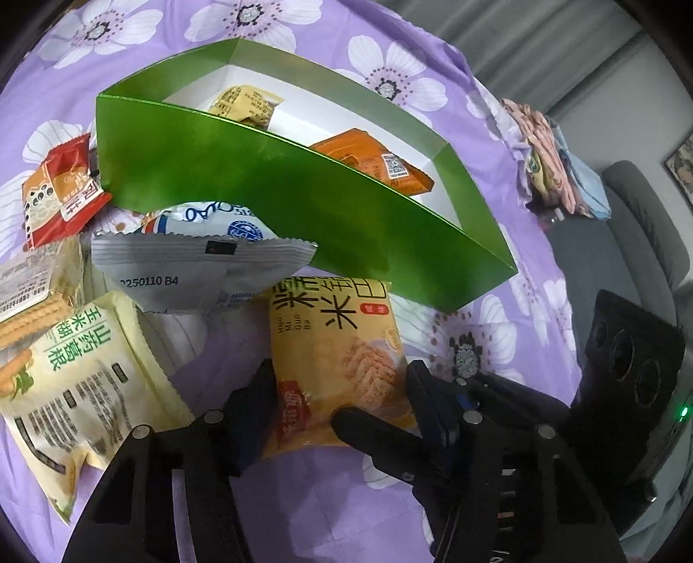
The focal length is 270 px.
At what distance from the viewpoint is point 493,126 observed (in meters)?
0.44

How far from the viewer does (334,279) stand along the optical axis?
0.415 ft

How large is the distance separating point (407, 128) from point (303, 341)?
264mm

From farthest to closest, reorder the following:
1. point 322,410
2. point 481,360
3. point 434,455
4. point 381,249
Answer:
point 481,360
point 381,249
point 322,410
point 434,455

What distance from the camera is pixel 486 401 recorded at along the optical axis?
0.12 meters

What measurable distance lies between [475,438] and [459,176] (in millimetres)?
249

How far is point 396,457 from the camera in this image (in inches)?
3.26

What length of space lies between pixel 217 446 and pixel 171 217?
73mm

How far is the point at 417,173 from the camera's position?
5.77 inches

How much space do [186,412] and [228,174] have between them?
0.10 meters

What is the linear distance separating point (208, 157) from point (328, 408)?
0.11m

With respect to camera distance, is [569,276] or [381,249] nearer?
[381,249]

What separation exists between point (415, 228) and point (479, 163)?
48.7cm

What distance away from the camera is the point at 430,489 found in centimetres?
7.0

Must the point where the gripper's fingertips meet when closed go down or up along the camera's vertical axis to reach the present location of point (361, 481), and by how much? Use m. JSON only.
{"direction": "down", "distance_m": 0.056}

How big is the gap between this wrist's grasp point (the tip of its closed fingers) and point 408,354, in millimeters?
53

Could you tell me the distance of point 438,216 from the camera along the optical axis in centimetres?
12.0

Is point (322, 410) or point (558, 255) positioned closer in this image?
point (322, 410)

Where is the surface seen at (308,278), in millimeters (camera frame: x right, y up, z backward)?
(-16, 8, -121)

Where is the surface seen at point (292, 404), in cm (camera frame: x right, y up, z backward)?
(-1.9, -4.1, -9.3)

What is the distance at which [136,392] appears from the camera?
7.6 cm

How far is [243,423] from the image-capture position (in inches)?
2.83

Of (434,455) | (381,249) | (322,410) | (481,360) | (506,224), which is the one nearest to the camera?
(434,455)

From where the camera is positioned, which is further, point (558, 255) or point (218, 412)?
point (558, 255)

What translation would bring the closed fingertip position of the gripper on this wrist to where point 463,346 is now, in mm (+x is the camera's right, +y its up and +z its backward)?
(96, -6, -66)

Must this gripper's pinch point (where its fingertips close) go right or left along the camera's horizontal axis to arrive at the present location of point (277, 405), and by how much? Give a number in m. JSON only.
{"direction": "left", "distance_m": 0.025}

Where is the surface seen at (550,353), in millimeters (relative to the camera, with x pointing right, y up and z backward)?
(346, -96, -341)
